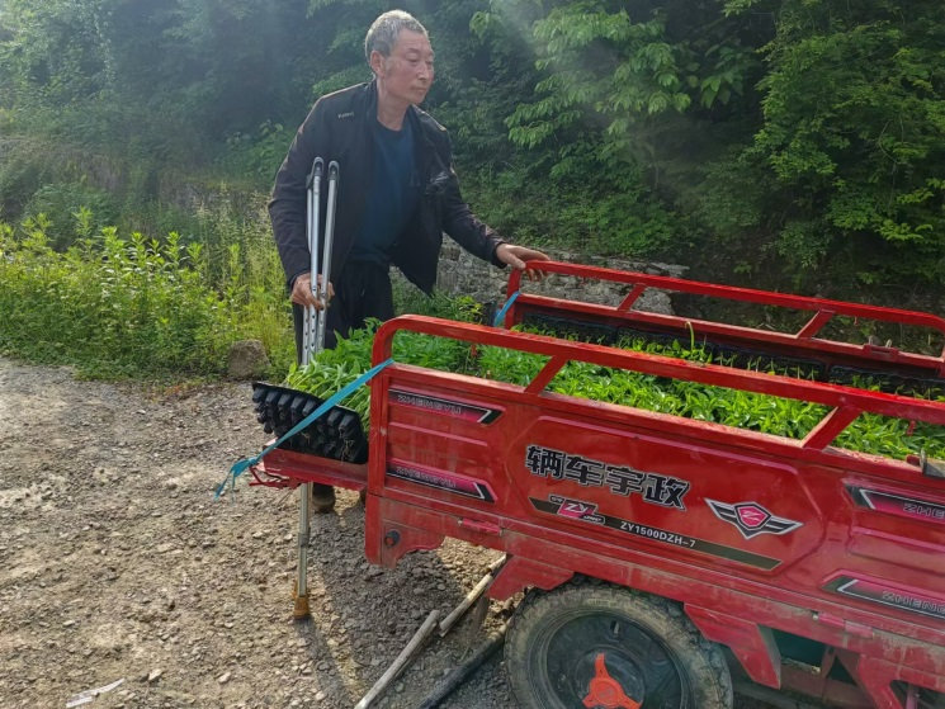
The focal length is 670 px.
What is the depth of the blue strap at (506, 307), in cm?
371.9
